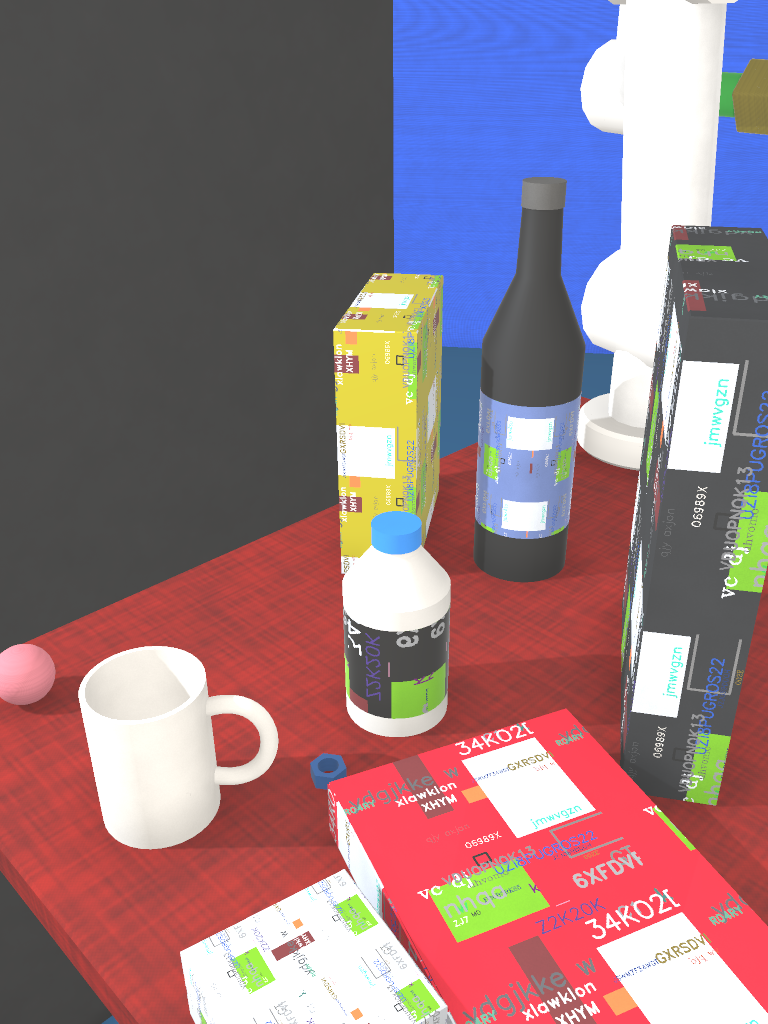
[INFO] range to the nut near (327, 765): 57.0 cm
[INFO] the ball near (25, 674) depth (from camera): 60.7 cm
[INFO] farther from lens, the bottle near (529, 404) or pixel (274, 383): Pixel (274, 383)
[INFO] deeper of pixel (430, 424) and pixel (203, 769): Pixel (430, 424)
